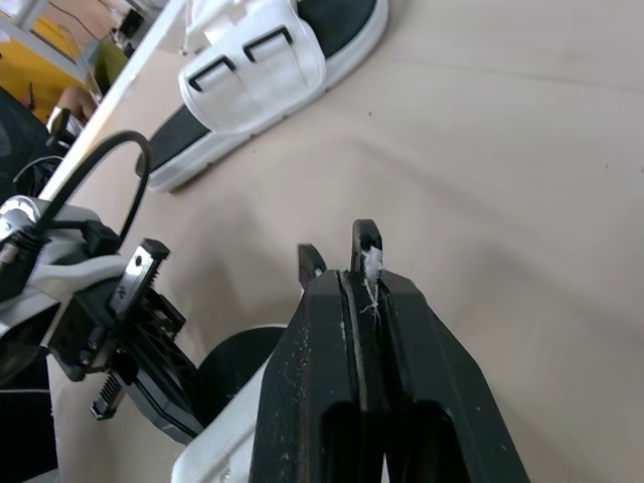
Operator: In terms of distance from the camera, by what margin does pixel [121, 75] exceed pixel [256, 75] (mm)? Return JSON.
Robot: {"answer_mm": 427}
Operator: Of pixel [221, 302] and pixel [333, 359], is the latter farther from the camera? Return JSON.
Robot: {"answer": false}
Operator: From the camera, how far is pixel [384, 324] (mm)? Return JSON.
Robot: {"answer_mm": 70}
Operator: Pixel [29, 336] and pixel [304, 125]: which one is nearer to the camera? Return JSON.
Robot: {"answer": "pixel [29, 336]"}
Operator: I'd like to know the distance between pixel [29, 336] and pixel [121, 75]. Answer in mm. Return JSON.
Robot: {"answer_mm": 667}
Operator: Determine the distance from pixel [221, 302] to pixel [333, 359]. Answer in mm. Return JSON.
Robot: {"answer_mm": 209}
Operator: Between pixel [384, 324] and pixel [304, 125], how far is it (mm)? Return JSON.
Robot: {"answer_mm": 241}
